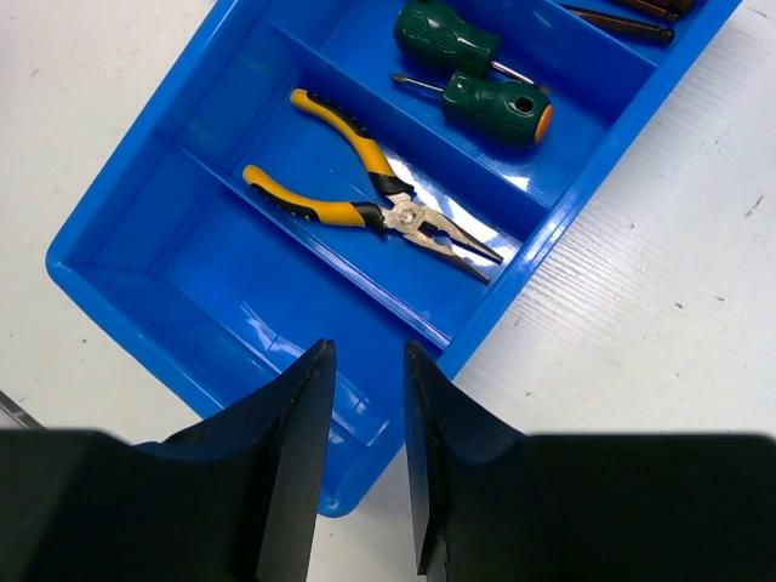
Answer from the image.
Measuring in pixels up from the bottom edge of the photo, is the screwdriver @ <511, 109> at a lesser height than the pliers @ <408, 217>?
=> No.
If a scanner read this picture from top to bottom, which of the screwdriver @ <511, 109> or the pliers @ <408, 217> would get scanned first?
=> The screwdriver.
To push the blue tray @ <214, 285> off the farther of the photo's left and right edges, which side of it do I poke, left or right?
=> Left.
